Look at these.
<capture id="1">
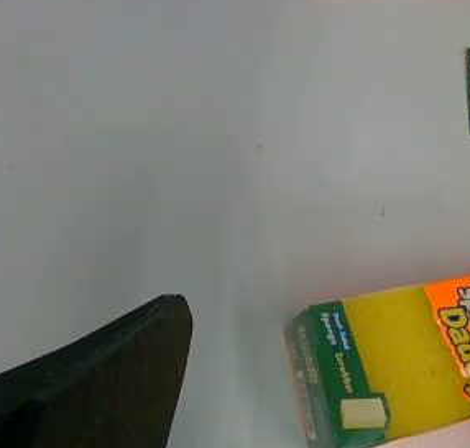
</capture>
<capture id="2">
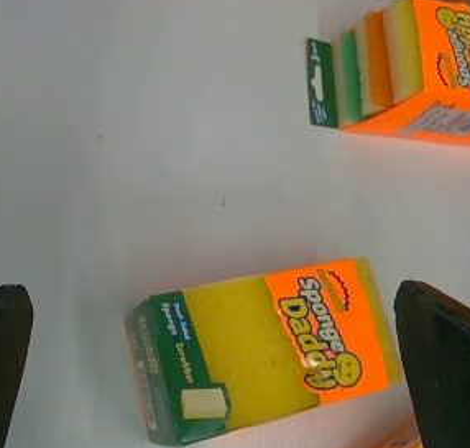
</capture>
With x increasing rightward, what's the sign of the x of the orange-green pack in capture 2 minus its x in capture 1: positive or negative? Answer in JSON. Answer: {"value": "negative"}
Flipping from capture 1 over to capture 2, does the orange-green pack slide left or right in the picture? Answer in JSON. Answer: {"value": "left"}
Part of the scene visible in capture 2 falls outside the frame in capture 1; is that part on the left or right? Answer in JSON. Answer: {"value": "right"}
